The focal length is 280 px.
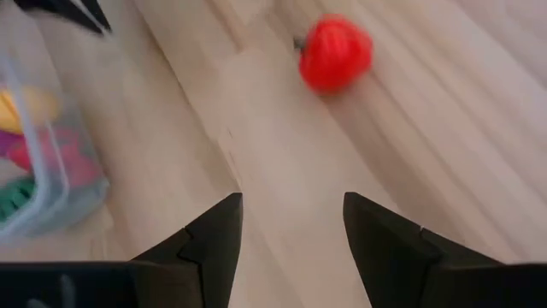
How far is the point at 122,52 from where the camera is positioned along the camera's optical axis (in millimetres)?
335

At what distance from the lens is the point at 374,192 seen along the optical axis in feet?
0.773

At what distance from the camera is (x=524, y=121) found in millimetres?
217

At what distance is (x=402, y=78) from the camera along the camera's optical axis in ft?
0.809

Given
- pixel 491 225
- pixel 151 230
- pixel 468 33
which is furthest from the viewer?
pixel 151 230

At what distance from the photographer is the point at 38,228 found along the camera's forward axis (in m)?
0.256

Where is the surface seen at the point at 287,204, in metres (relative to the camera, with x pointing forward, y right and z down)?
(0.252, 0.014, 0.043)

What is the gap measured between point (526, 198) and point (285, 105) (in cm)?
20.6

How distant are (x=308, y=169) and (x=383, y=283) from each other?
0.176 m

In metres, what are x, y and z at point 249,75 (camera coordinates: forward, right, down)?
(0.285, -0.023, -0.083)

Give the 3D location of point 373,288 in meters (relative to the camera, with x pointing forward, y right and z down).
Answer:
(0.085, 0.031, 0.041)

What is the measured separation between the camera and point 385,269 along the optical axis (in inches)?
3.06

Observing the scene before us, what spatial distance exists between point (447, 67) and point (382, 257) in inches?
8.94

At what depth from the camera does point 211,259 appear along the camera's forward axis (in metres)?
0.065

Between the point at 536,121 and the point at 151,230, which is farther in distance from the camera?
the point at 151,230

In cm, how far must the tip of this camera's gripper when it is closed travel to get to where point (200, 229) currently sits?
4.7

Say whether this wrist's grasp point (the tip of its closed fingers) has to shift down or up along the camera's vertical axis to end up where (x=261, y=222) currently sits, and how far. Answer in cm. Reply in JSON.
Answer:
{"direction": "down", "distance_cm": 4.2}

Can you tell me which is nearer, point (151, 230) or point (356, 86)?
point (356, 86)

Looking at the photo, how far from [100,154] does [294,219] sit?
234 mm

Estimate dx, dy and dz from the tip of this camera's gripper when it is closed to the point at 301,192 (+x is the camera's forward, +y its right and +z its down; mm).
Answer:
(142, 16, 14)

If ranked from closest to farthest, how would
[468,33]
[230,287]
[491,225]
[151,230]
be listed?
[230,287] < [491,225] < [468,33] < [151,230]

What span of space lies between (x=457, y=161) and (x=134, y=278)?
25.4 centimetres

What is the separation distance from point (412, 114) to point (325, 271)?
0.506 ft

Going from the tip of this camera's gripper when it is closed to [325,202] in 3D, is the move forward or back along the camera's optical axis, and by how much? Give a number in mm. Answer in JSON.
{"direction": "forward", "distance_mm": 135}

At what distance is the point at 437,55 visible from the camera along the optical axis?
0.243m

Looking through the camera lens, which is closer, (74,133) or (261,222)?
(261,222)

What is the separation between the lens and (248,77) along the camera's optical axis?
285 millimetres
